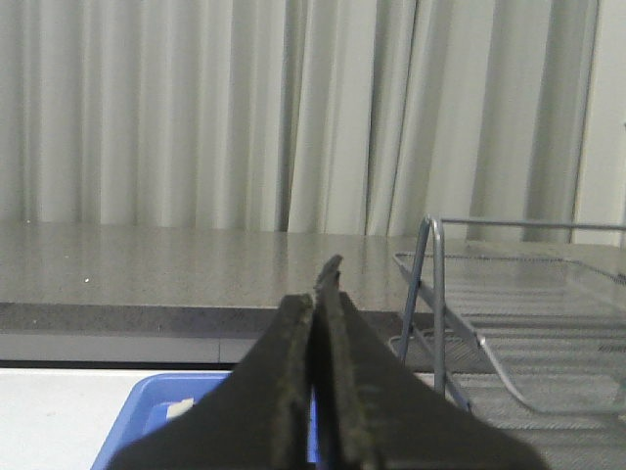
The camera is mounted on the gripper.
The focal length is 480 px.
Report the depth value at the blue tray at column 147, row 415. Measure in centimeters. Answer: Estimated at 56.8 cm.
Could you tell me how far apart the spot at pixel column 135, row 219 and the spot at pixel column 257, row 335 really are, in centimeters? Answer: It comes to 71.5 cm.
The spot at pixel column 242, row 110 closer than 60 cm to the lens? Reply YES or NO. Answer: NO
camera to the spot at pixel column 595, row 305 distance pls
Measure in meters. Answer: 0.607 m from the camera.
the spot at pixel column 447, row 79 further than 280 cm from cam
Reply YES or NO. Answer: NO
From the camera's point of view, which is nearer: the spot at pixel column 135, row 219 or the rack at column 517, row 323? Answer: The rack at column 517, row 323 is the nearer one.
